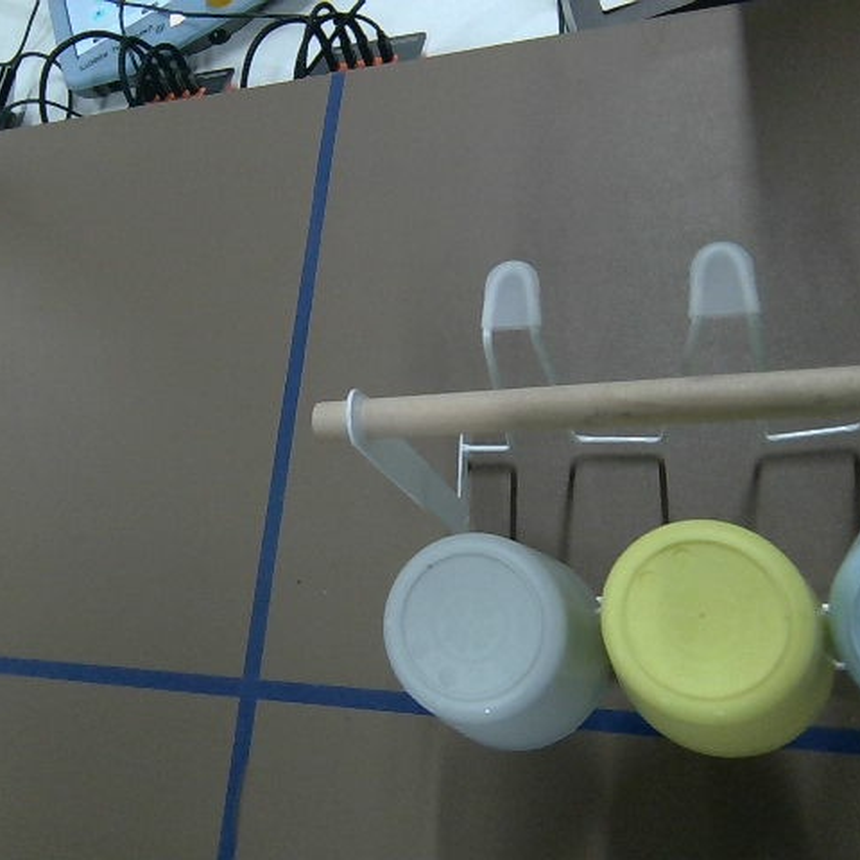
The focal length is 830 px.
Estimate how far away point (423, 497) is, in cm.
34.5
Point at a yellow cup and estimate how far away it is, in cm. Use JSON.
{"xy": [712, 617], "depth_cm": 22.8}
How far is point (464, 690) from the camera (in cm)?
24.4
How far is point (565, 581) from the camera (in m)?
0.265
